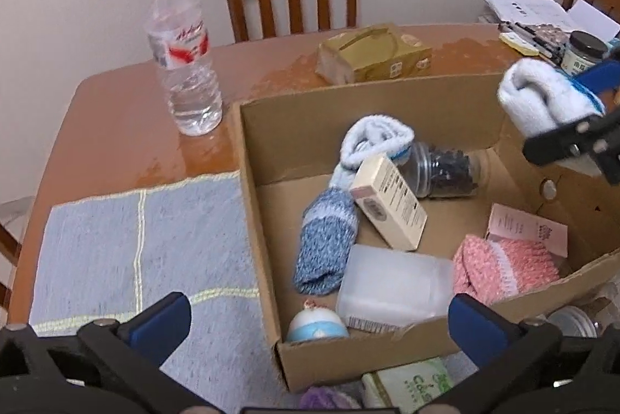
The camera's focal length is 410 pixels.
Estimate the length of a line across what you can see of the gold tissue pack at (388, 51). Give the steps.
True span ≈ 15.3 cm
Edges: (316, 60), (429, 46)
Span in the image = √((429 - 316)² + (60 - 46)²) = 114 px
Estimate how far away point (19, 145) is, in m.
1.141
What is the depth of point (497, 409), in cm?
5.8
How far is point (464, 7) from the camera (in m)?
1.205
